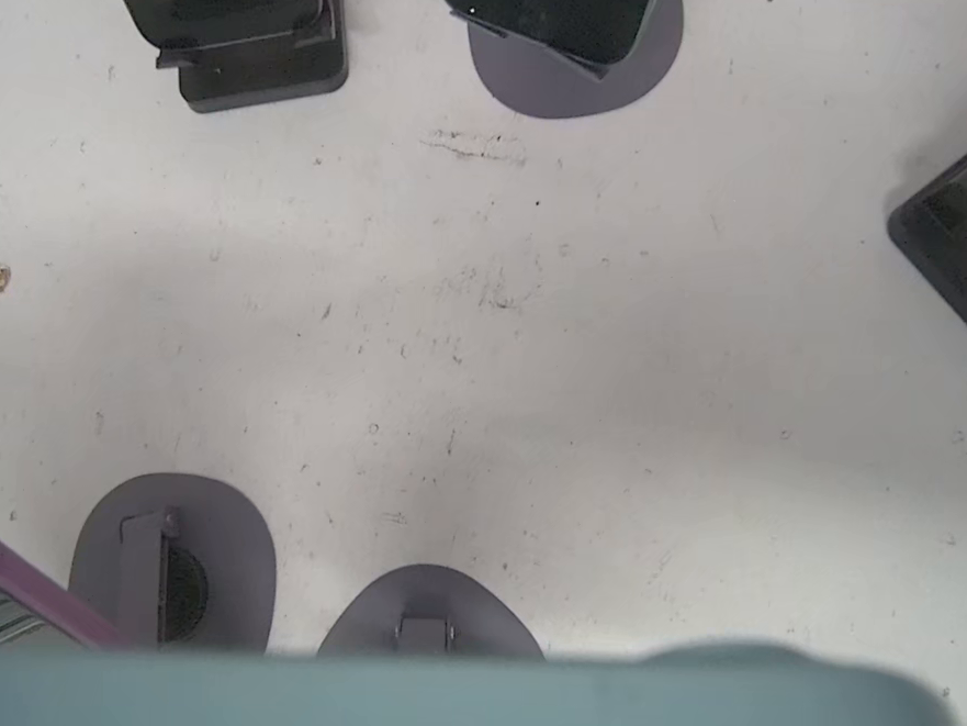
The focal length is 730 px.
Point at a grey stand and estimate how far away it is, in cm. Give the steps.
Location: (176, 549)
Edge pixels: (74, 554), (275, 566)
Apparent span = √((275 − 74)² + (566 − 554)²) = 201 px
True span ≈ 8.0 cm
Depth = focal length × true span ÷ apparent span = 730 × 8.0 ÷ 201 = 29.1 cm
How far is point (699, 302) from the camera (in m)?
0.265
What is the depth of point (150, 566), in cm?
26.1
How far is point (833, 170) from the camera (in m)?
0.265
